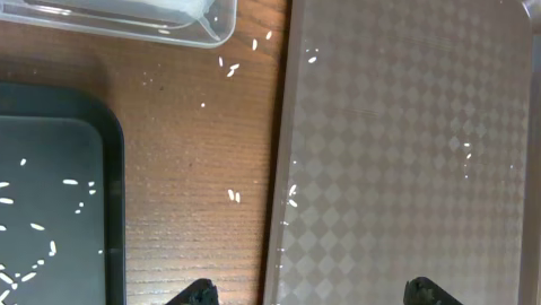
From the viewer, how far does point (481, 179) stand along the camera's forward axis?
33.3cm

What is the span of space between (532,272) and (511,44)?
0.239 metres

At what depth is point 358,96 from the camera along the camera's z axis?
11.15 inches

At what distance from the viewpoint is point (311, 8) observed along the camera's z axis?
0.270 metres

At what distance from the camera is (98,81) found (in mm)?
220

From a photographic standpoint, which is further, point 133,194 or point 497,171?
point 497,171

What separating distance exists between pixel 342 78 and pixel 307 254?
134 mm

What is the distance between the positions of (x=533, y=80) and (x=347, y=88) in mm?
239

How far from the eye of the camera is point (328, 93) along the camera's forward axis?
27.3 centimetres

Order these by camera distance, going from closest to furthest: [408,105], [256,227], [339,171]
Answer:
[256,227], [339,171], [408,105]

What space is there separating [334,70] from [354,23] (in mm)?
43

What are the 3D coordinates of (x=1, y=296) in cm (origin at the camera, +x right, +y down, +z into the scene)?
(-13.5, 7.3, 19.7)

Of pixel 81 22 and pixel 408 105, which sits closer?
pixel 81 22

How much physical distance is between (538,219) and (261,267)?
1.010ft

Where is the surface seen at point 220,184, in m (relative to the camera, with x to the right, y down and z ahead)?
(-0.031, 0.021, 0.243)

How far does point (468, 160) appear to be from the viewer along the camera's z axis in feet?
1.072

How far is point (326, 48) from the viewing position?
0.899ft

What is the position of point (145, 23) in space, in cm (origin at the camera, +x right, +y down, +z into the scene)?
(-7.3, -7.6, 22.8)

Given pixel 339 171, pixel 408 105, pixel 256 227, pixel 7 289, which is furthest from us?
pixel 408 105

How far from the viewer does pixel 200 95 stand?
0.241 m

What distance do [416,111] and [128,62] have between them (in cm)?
22.2

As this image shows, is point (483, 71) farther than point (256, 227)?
Yes

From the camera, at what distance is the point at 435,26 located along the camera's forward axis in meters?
0.317
